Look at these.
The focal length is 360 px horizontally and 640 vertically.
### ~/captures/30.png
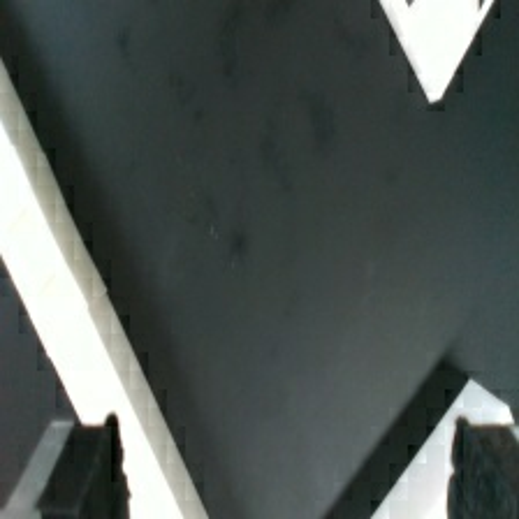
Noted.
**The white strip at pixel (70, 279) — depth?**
approximately 16.2 cm

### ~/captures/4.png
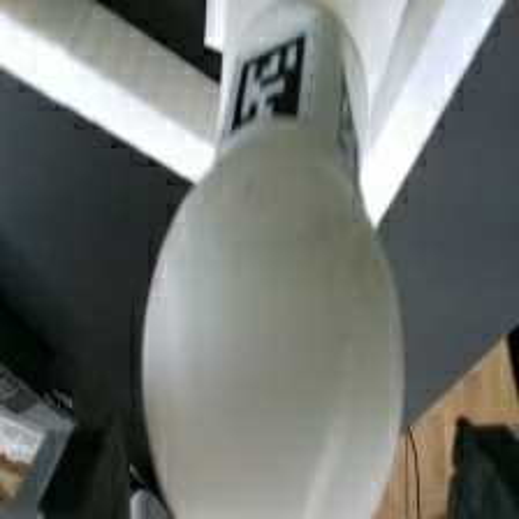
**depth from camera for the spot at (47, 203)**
approximately 27.9 cm

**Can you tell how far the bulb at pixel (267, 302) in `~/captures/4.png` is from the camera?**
approximately 6.7 cm

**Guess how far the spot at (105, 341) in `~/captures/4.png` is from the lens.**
approximately 36.0 cm

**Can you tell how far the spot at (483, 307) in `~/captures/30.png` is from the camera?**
approximately 22.1 cm

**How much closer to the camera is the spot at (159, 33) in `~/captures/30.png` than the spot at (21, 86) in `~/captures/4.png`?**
4.3 cm

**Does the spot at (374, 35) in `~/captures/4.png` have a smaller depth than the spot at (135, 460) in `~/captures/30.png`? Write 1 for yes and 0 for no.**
1

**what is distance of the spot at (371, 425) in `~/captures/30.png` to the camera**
approximately 21.5 cm

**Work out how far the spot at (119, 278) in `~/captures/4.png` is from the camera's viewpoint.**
approximately 31.2 cm

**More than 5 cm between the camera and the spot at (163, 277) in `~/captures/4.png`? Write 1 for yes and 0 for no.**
1

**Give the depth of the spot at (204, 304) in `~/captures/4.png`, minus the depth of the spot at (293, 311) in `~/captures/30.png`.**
-13.7 cm

